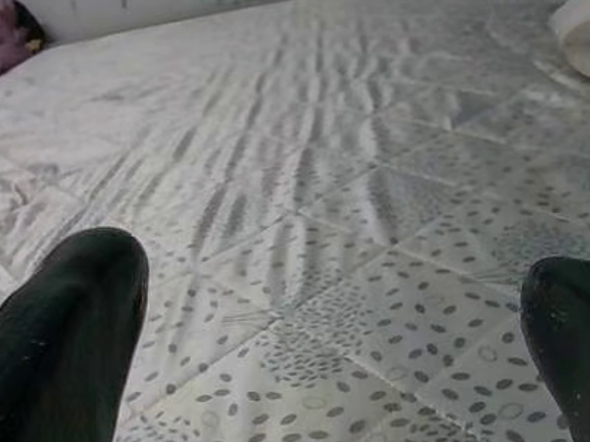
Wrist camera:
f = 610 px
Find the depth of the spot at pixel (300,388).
31.7 cm
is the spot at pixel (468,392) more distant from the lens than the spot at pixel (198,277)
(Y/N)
N
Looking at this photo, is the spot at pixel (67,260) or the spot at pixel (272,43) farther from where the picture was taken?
the spot at pixel (272,43)
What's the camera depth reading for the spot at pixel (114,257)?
9.1 cm
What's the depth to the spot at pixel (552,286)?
9.4 cm
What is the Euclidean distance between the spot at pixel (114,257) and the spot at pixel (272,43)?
98.2 cm
